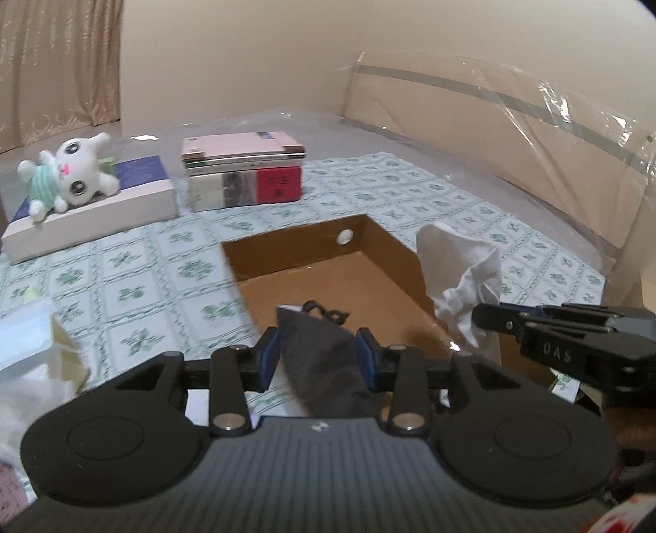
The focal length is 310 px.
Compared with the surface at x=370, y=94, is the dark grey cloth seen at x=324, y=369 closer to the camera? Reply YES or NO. YES.
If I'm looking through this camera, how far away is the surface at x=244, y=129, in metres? 1.149 m.
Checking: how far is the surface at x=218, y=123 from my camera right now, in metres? 1.213 m.
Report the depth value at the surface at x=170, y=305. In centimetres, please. 33.8 cm.
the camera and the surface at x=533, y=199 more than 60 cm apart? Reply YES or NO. YES.
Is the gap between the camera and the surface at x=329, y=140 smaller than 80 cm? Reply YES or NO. NO.
